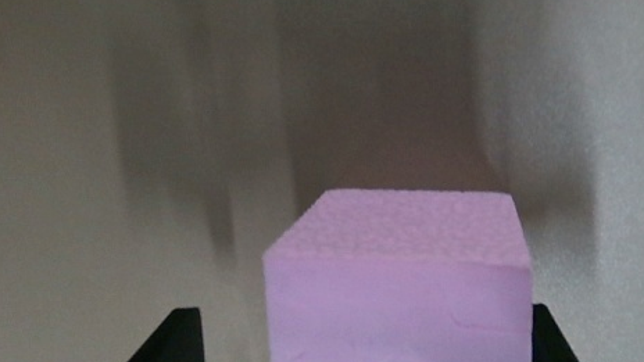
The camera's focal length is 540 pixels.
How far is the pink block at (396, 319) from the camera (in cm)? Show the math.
True size ≈ 5.8 cm
Endpoints: (268, 319), (530, 319)
Size in pixels = 530 - 268 = 262 px
Depth = focal length · true size / size in pixels = 540 · 5.8 / 262 = 12.0 cm
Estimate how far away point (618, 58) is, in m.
0.159
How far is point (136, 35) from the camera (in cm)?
17.6
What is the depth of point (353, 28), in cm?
16.7
